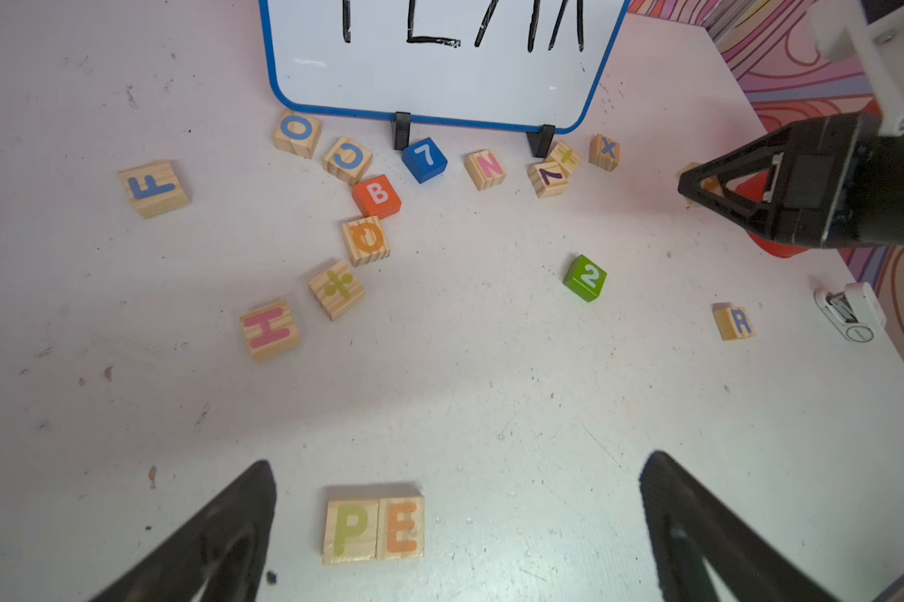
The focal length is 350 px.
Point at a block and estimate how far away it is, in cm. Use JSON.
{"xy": [154, 190], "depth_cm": 23.6}
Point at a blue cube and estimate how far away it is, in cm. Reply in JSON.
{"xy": [423, 157], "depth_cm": 31.1}
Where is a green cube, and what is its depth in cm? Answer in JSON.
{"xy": [584, 280], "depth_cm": 31.8}
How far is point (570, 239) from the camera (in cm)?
34.9
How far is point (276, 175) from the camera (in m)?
0.28
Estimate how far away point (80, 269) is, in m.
0.22
